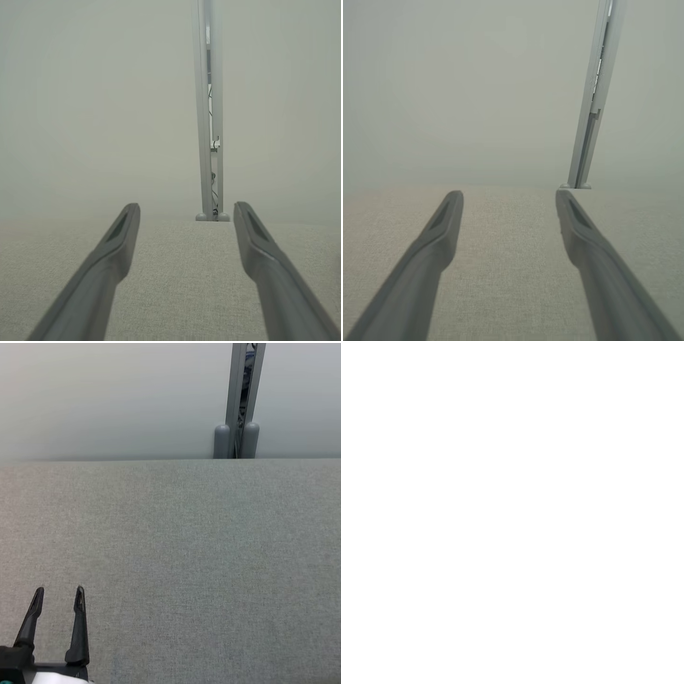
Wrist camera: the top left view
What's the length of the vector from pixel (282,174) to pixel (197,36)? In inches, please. 18.4in.
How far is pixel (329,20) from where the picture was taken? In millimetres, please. 565mm.
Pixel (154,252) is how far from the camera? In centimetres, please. 36.8cm.
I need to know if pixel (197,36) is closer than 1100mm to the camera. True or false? True.
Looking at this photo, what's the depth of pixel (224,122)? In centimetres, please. 70.6cm.
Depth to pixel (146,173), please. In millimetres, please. 813mm.
